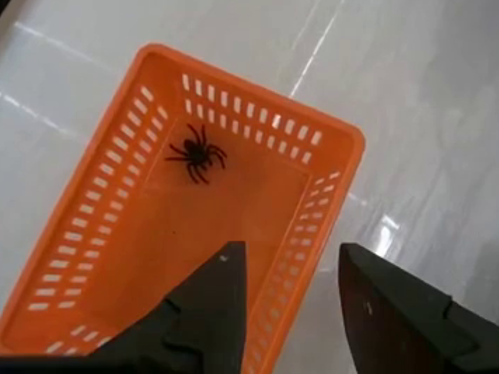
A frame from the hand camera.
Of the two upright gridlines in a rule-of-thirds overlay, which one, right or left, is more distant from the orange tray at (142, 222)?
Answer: Right
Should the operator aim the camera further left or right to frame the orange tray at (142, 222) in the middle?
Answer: Left
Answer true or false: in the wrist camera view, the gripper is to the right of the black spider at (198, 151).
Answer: True
